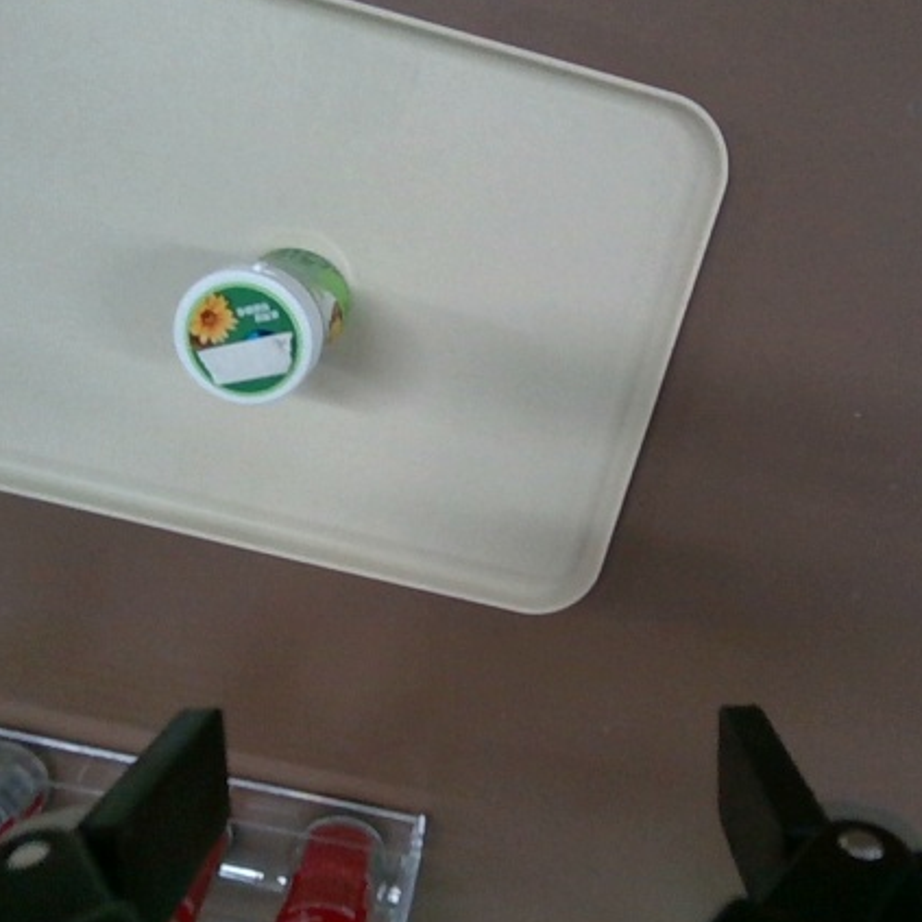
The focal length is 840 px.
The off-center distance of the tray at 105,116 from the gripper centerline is 18 centimetres left.
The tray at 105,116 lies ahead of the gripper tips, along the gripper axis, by 24 centimetres.
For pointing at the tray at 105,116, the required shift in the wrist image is up.
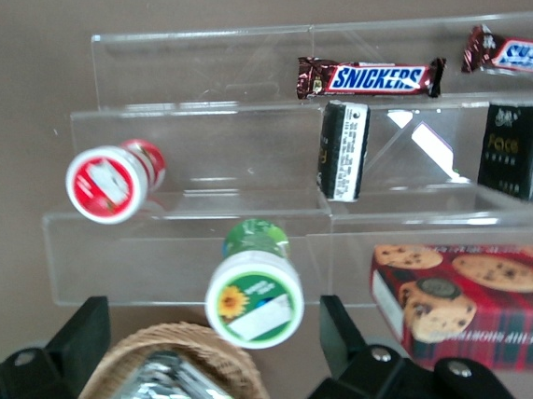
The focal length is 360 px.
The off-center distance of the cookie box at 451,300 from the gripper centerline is 13 centimetres right.
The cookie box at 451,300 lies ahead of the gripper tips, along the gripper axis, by 5 centimetres.
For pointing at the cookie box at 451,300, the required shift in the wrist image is down.
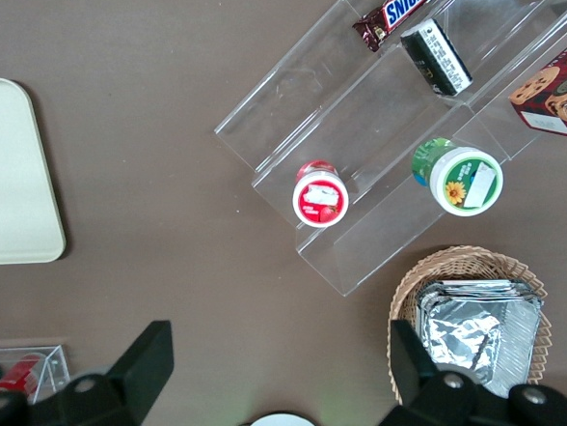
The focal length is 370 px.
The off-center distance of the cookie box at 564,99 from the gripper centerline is 21 centimetres right.
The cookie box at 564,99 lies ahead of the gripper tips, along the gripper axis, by 15 centimetres.
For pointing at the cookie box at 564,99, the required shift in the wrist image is up.
